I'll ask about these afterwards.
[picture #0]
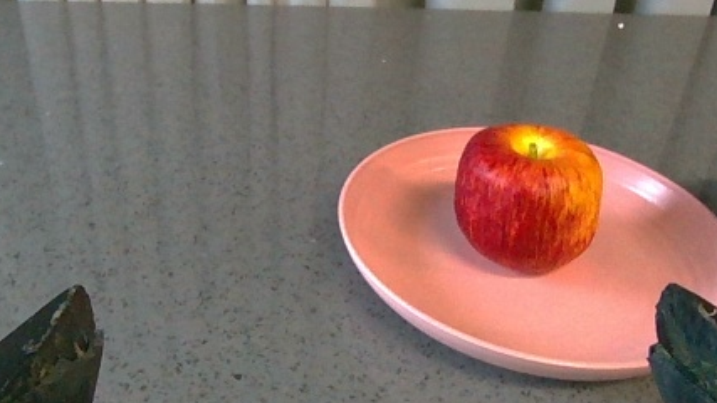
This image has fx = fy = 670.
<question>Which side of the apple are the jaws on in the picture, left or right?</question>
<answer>left</answer>
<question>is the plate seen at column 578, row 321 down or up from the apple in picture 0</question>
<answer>down</answer>
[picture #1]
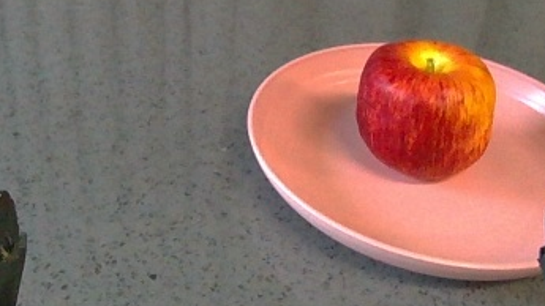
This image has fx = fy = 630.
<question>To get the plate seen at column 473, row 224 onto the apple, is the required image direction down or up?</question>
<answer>up</answer>
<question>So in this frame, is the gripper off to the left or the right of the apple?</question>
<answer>left</answer>
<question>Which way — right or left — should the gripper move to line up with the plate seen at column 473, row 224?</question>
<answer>right</answer>
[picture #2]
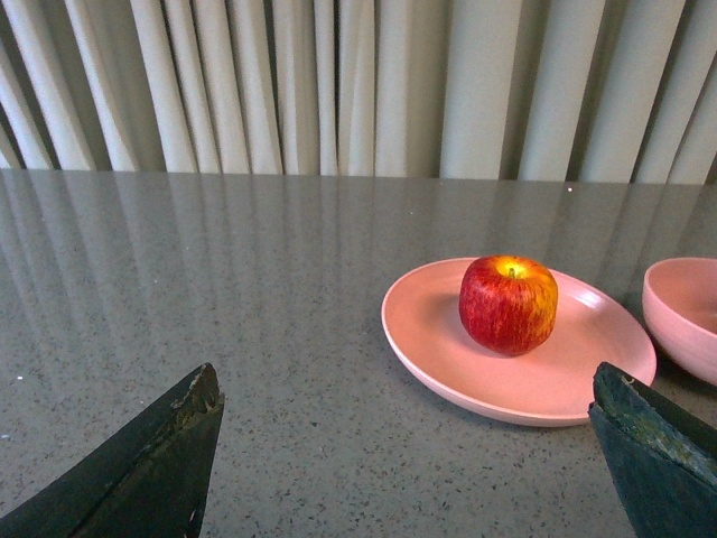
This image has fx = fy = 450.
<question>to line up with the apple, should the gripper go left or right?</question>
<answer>right</answer>
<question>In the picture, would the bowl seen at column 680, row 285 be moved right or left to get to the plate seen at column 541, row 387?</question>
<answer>left</answer>
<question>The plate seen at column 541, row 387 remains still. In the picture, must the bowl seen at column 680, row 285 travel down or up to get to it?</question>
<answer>down</answer>
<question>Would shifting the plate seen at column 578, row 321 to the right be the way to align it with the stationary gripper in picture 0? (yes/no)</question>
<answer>no</answer>
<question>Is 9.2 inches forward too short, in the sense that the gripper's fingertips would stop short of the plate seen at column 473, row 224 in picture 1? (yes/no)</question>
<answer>no</answer>
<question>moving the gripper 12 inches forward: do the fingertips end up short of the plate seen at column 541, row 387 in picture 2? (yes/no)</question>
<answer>no</answer>
